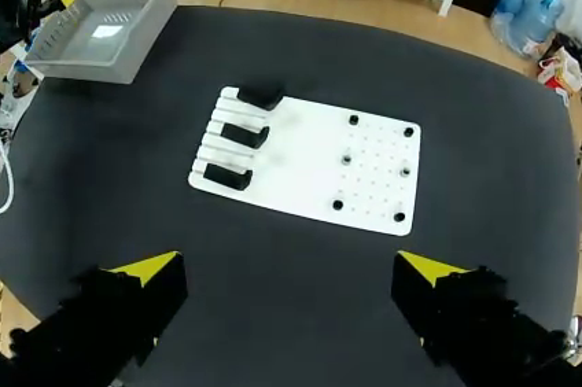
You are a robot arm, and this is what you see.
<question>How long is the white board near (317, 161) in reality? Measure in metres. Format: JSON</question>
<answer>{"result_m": 0.294}</answer>
